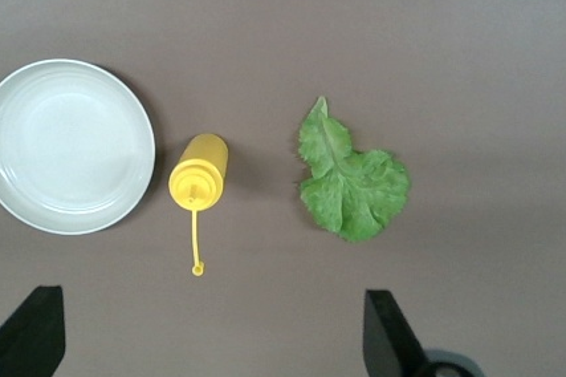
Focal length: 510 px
Camera view: the leaf left or right of the gripper?
The leaf? right.
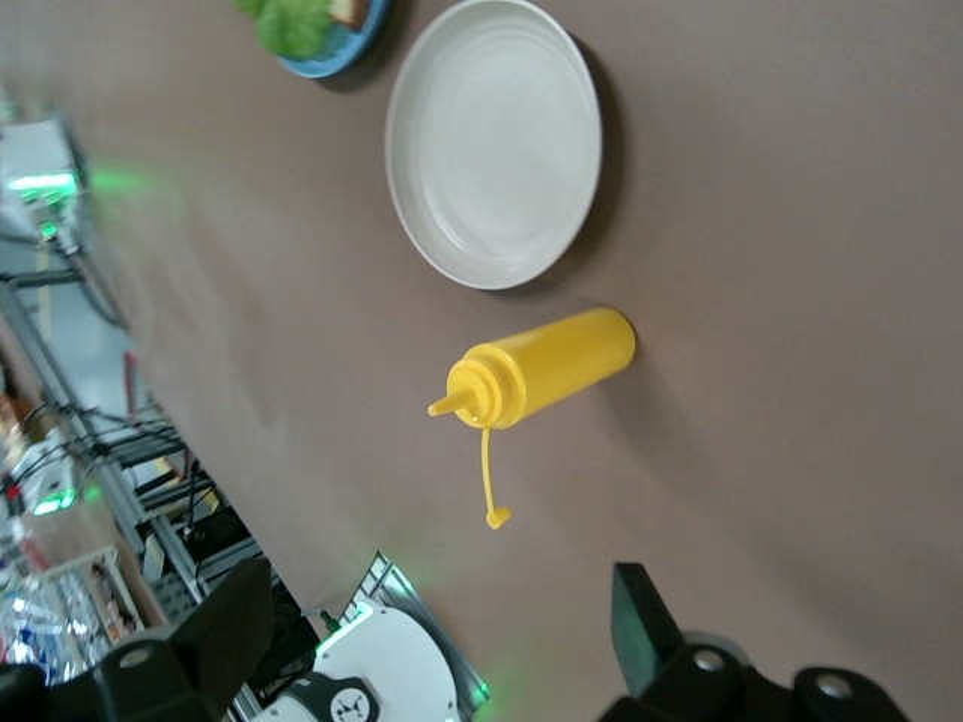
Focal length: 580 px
Camera view: the yellow squeeze bottle left or right of the gripper?
The yellow squeeze bottle? right.
